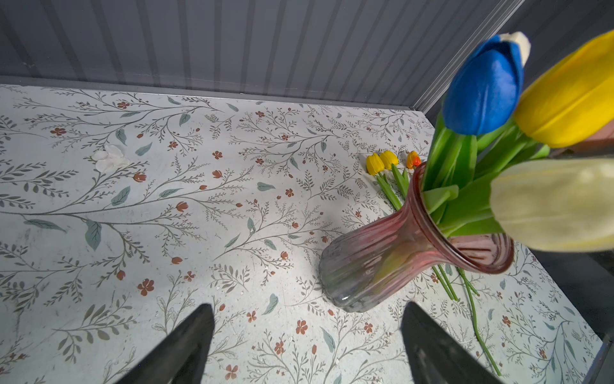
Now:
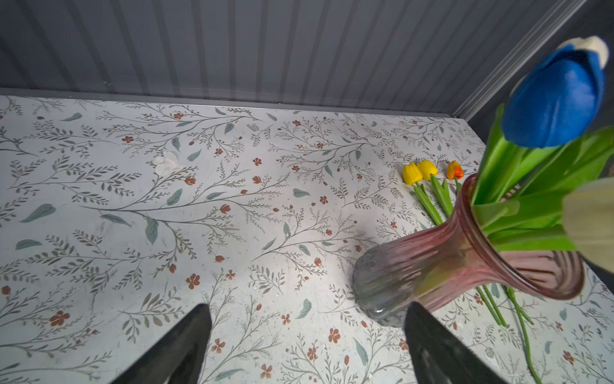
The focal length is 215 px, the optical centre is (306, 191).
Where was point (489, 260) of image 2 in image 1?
[436, 243]
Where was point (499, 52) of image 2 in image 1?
[450, 49]
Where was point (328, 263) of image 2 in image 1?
[294, 256]
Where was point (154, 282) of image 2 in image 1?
[98, 292]
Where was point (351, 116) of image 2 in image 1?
[316, 108]
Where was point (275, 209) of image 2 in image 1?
[238, 204]
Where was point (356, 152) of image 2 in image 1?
[322, 144]
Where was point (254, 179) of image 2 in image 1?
[214, 173]
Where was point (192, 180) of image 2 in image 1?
[142, 177]
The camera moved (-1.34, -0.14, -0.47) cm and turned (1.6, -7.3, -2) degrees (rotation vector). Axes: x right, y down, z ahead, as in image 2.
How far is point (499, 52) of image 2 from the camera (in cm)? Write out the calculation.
Match in image 1: (450, 49)
Lens distortion: small, but non-square pixels can throw off triangulation
Estimated depth ≈ 58.3 cm
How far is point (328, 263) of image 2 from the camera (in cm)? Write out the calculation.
Match in image 1: (294, 256)
Lens distortion: small
Corrected for the turn = (294, 256) rotated by (-1.6, 7.3, 2) degrees = (319, 263)
Parallax in x = 319 - 328 = -9 px, too small to triangulate
Estimated depth ≈ 33.9 cm
